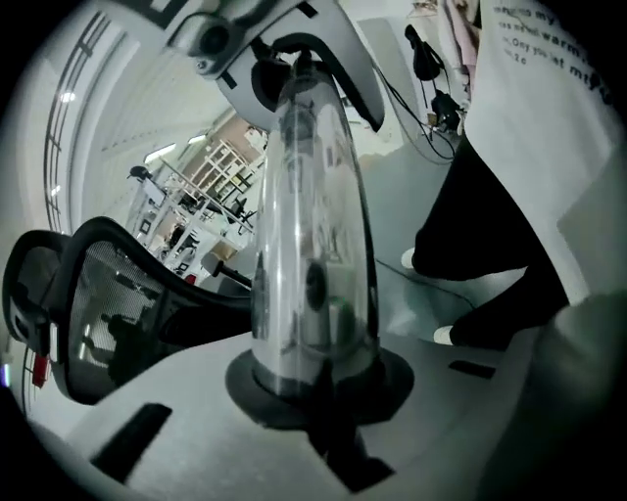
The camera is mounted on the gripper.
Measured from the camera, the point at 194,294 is 13.6 in away.
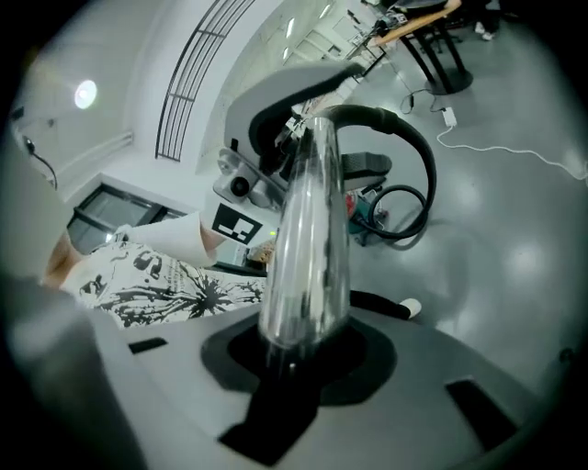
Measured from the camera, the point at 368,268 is 42.7 in away.
